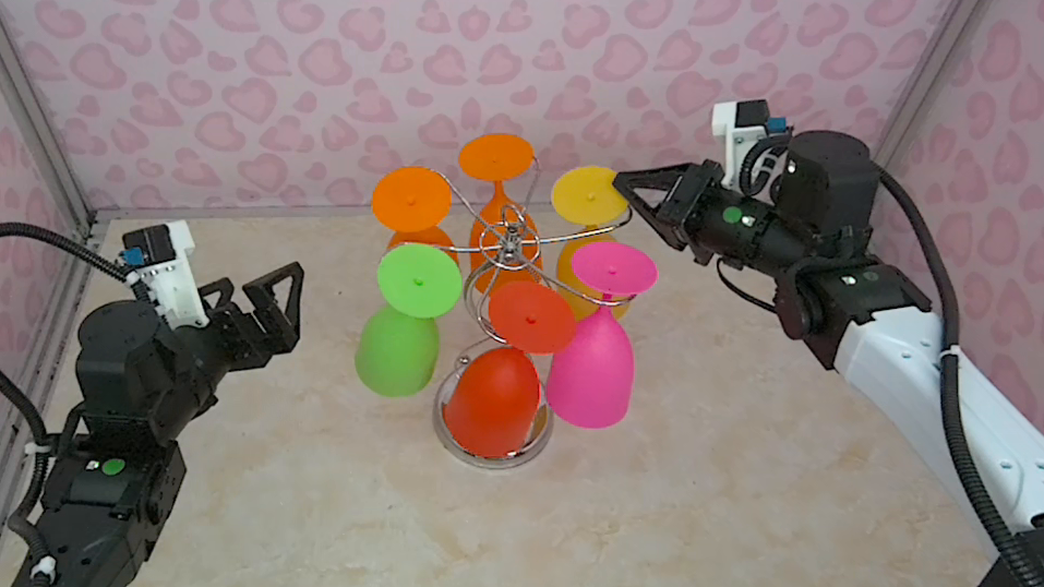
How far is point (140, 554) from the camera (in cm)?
56.1
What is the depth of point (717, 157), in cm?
120.6
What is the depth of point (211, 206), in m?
1.260
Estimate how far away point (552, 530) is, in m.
0.916
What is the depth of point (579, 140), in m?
1.176
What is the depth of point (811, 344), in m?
0.629
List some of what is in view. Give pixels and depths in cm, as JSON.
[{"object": "green plastic wine glass", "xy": [418, 284], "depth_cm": 71.3}]
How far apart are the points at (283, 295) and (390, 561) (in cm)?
40.9
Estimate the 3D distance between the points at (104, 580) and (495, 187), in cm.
51.7
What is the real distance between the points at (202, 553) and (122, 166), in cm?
59.1
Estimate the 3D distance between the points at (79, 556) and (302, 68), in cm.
72.5
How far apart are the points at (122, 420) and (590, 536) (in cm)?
54.8
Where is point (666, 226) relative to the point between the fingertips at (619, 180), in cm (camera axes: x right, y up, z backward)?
2.2, -4.9, 8.0
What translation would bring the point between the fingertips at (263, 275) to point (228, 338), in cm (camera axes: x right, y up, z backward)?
-1.2, -5.4, 8.7
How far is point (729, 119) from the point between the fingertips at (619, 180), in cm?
11.2
